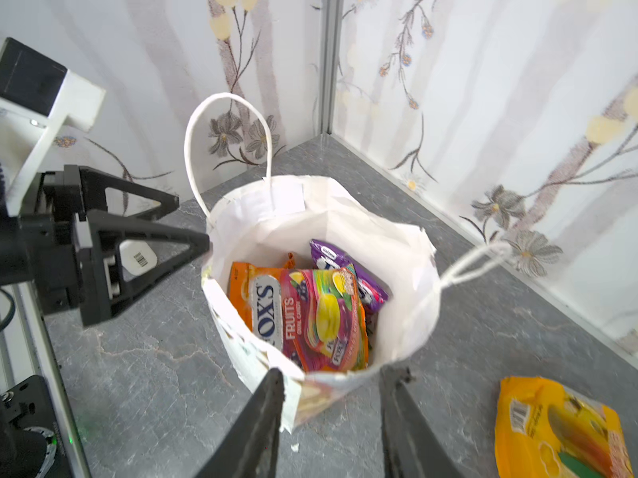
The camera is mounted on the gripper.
Question: What depth would a depth sensor at the camera report for pixel (194, 254) (cm)? Digits only.
Answer: 22.3

Question: What's the range from the camera to the yellow-orange packet seen at (558, 430) (cm)? Digits only.
Answer: 35.0

Question: Work out how far the upright paper bag seen at (404, 268) is from the camera's viewpoint. (in cm) Digits only.
Answer: 30.8

Question: Estimate depth: the corner post seen at (327, 62). (in cm) Digits only.
Answer: 66.4

